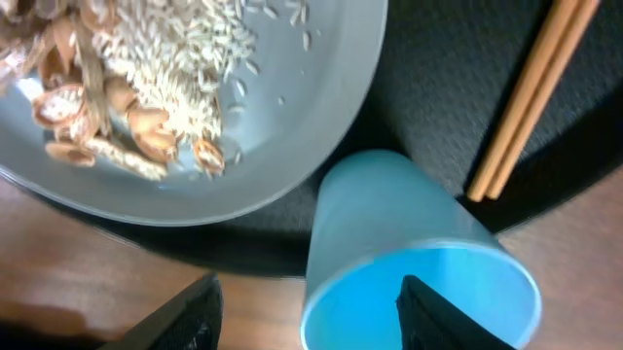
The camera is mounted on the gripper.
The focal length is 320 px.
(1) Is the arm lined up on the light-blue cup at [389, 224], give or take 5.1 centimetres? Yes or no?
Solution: yes
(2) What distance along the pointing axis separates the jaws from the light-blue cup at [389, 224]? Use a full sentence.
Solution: Only counting the approach direction, the light-blue cup at [389, 224] is forward of the fingertip plane by 8 millimetres.
